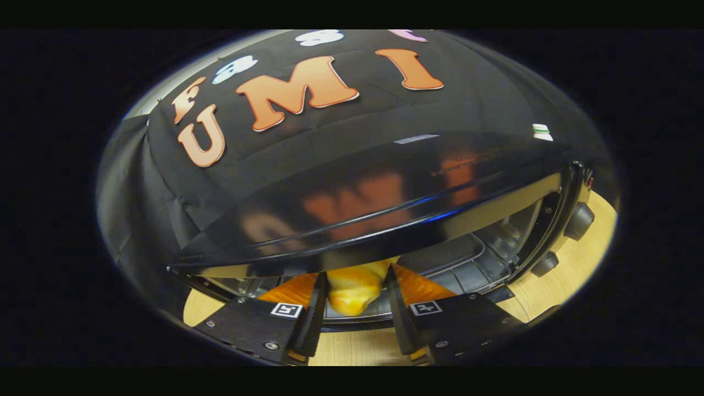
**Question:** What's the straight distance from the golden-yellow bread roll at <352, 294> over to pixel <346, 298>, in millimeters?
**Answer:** 6 mm

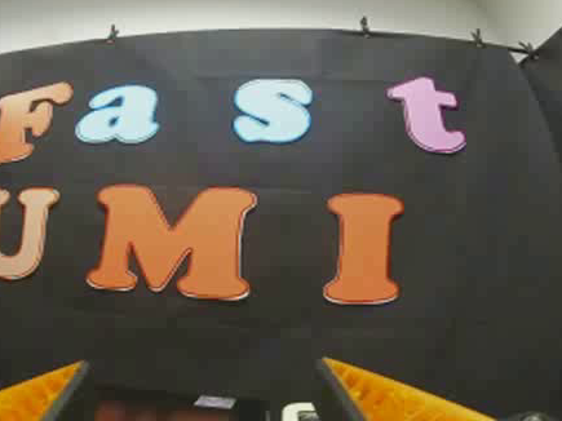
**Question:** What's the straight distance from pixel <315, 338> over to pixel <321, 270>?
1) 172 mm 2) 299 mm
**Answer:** 1)

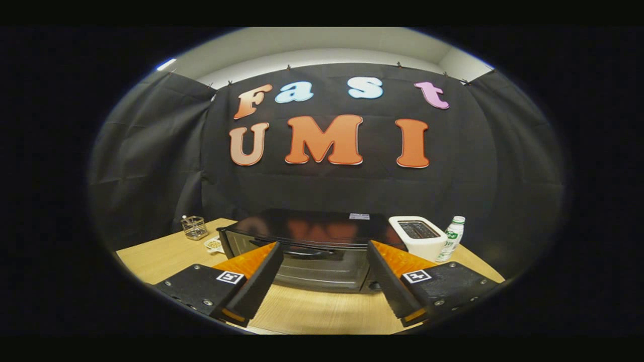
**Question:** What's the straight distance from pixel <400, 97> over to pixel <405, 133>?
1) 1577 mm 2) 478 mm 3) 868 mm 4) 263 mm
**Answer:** 4)

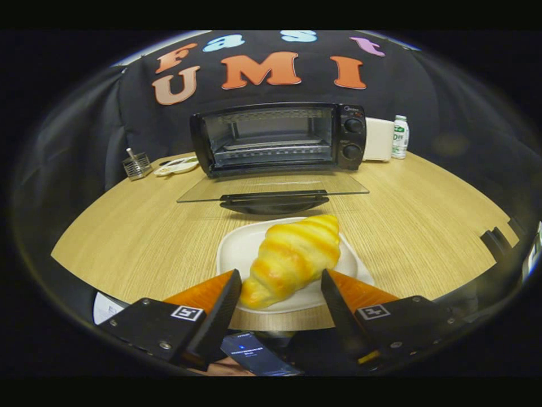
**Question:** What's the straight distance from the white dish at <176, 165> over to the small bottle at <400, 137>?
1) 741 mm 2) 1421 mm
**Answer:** 1)

